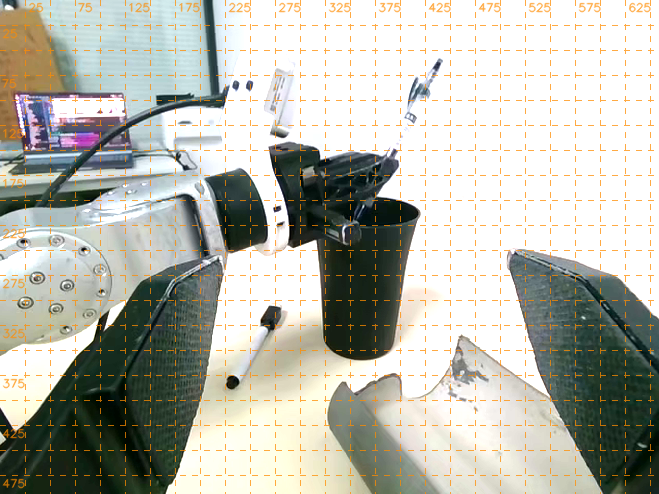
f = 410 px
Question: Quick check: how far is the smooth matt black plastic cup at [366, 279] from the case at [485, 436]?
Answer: Roughly 124 millimeters in a straight line.

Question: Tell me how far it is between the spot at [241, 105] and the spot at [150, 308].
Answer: It comes to 174 millimeters.

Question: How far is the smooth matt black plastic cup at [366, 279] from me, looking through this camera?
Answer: It's roughly 292 millimeters from the lens.

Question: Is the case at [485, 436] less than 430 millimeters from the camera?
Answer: Yes

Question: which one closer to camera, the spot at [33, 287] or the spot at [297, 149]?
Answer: The spot at [33, 287] is the nearer one.

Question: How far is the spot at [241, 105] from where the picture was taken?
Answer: It's roughly 219 millimeters from the lens.

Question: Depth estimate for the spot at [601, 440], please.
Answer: Estimated at 67 millimeters.

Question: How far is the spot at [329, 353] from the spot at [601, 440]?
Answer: 270 millimeters or so.

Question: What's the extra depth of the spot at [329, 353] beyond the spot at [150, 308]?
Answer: My estimate is 259 millimeters.

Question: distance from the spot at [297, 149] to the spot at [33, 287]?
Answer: They're about 149 millimeters apart.

